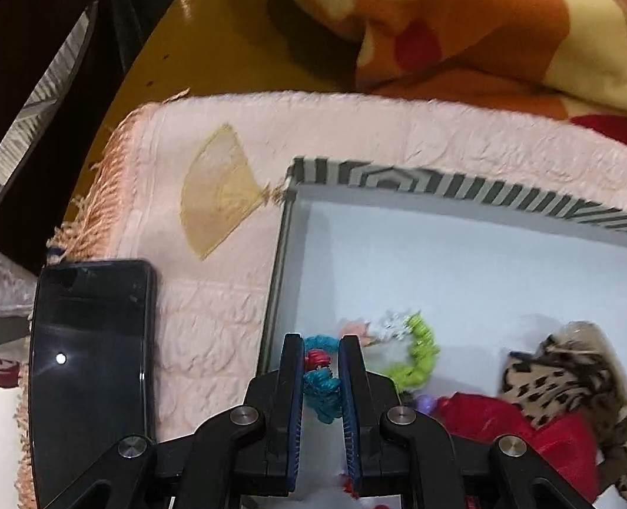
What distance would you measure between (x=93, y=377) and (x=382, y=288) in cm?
14.5

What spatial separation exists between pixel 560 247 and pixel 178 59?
0.303 m

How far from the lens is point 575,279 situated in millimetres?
166

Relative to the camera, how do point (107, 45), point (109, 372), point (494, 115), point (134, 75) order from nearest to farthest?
point (109, 372) → point (494, 115) → point (134, 75) → point (107, 45)

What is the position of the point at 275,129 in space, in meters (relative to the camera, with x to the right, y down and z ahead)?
(-0.020, -0.066, 0.183)

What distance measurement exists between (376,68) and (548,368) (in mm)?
181

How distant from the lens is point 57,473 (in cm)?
12.3

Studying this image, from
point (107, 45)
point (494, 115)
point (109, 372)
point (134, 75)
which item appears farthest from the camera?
point (107, 45)

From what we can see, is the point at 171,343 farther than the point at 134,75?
No

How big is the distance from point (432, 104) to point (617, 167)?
135 millimetres

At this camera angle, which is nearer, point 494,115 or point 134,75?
point 494,115

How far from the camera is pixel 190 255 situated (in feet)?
0.566

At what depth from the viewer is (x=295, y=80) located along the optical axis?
0.769 feet

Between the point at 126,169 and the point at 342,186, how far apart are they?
0.118 metres

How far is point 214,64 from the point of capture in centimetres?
24.4

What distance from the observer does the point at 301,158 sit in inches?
5.96

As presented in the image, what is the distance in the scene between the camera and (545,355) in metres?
0.145

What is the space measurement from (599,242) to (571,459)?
13.7cm

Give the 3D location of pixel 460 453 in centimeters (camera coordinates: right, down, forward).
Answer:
(3.1, 4.2, 6.5)

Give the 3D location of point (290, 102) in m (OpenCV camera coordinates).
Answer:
(-0.013, -0.082, 0.185)

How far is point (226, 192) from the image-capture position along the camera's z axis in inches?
7.13

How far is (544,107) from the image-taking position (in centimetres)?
18.2
